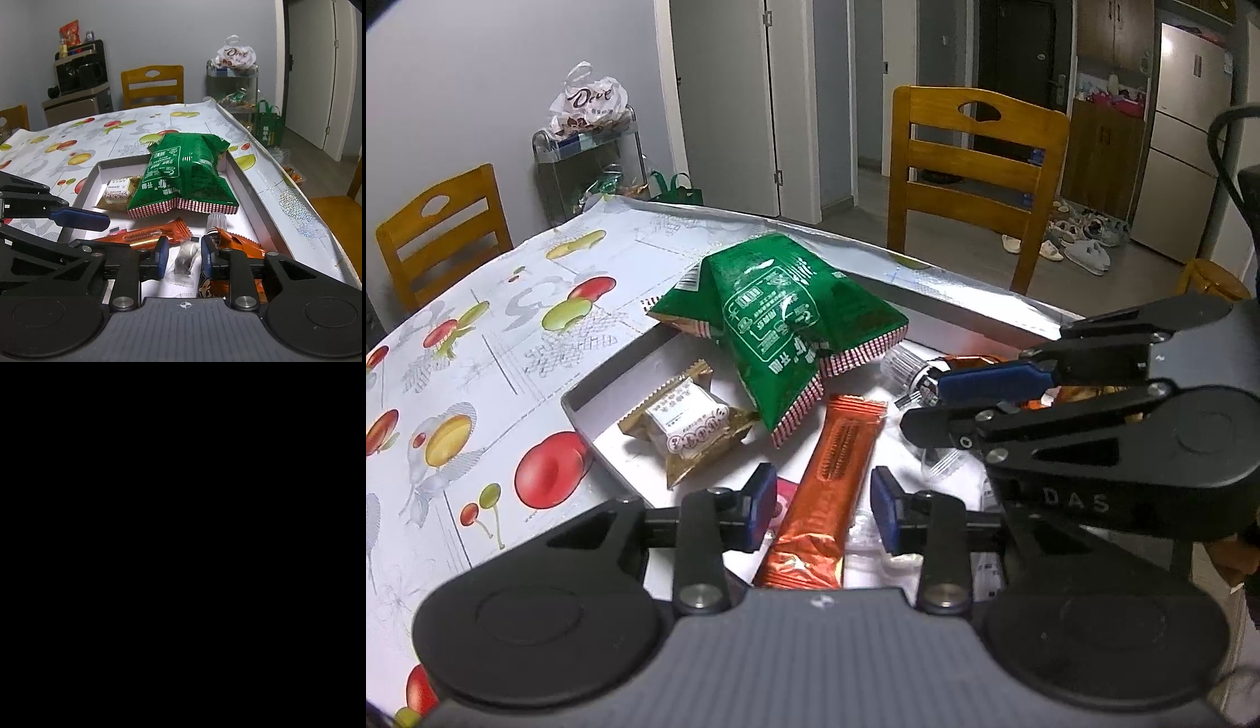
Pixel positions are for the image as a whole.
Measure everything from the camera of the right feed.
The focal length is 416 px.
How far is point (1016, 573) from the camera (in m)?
0.066
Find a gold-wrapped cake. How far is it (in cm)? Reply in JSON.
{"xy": [688, 426], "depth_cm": 18.6}
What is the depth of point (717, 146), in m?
2.369
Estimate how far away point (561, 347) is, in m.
0.295
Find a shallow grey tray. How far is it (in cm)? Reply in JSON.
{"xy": [578, 404], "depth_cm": 20.1}
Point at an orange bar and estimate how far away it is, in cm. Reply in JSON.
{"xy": [841, 449], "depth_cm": 19.2}
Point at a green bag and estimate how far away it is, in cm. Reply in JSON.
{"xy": [780, 319], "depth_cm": 19.5}
